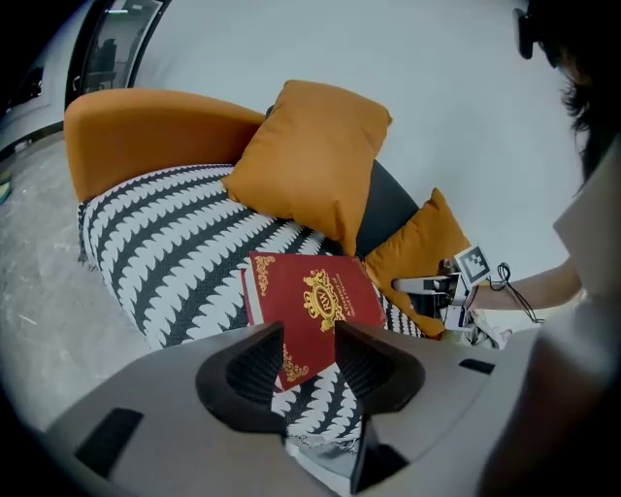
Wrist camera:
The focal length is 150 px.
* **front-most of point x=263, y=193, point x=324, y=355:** point x=324, y=355
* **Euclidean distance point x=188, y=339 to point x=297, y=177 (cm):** 31.6
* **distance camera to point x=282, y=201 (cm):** 29.2
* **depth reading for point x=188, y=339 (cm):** 13.5
